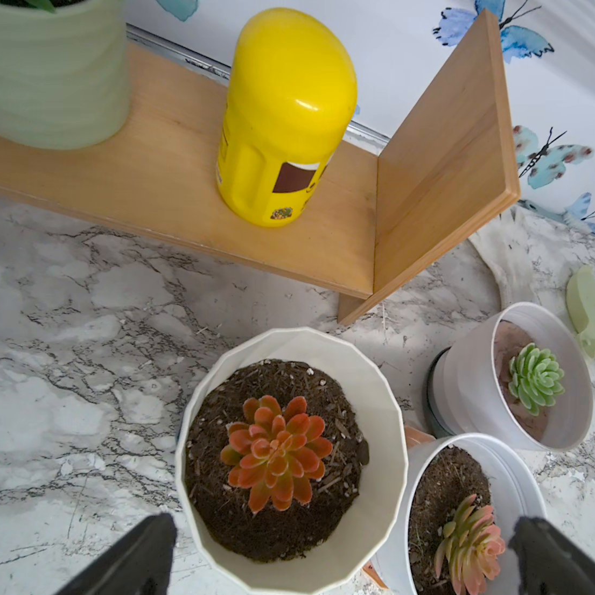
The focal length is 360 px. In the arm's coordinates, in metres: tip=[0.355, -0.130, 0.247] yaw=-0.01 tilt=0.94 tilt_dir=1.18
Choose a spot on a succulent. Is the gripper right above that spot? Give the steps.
Succulent: pixel (275, 449)
Spot straight below the gripper: (232, 507)
Gap right in the image ≈ 0.016 m
Gap up in the image ≈ 0.030 m
Image right, in the arm's axes = (cos(yaw), sin(yaw)) = (cos(-0.01), sin(-0.01)) = (1.000, -0.010)
Image up, in the arm's axes = (-sin(yaw), cos(yaw)) = (0.010, 1.000)
Move = gap right × image right + gap up × image up = 0.016 × (1.000, -0.010) + 0.030 × (0.010, 1.000) = (0.016, 0.030) m
Goal = tip + move = (0.355, -0.130) + (0.016, 0.030) = (0.371, -0.100) m
Distance to move = √(0.016² + 0.030²) = 0.034 m
Lined up (within 0.02 m)? 0.034 ≥ 0.02, so no
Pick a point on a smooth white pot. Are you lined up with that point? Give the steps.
Smooth white pot: pixel (301, 577)
Spot straight below the gripper: (232, 507)
Gap right in the image ≈ 0.036 m
Gap up in the image ≈ -0.034 m
Image right, in the arm's axes = (cos(yaw), sin(yaw)) = (cos(-0.01), sin(-0.01)) = (1.000, -0.010)
Image up, in the arm's axes = (-sin(yaw), cos(yaw)) = (0.010, 1.000)
Move = gap right × image right + gap up × image up = 0.036 × (1.000, -0.010) + (-0.034) × (0.010, 1.000) = (0.036, -0.034) m
Goal = tip + move = (0.355, -0.130) + (0.036, -0.034) = (0.391, -0.164) m
Distance to move = √(0.036² + (-0.034)²) = 0.050 m
Lined up (within 0.02 m)? 0.050 ≥ 0.02, so no
